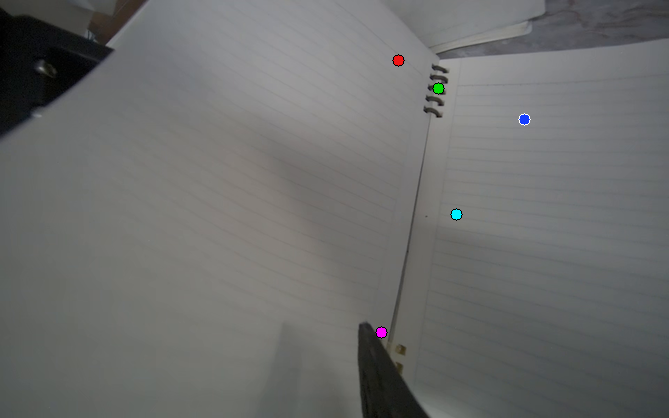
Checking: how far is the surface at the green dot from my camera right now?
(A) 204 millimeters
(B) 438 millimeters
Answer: (A) 204 millimeters
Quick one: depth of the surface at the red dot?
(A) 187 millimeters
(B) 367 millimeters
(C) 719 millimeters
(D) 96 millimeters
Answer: (A) 187 millimeters
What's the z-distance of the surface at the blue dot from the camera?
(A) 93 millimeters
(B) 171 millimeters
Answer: (B) 171 millimeters
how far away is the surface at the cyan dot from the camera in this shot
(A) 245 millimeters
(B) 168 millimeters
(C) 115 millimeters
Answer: (B) 168 millimeters
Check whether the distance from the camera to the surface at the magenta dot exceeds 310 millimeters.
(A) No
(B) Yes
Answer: (A) No
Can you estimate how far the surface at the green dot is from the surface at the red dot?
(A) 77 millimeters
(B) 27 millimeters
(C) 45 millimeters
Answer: (C) 45 millimeters
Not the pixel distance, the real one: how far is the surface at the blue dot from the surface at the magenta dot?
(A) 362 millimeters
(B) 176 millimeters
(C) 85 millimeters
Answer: (B) 176 millimeters
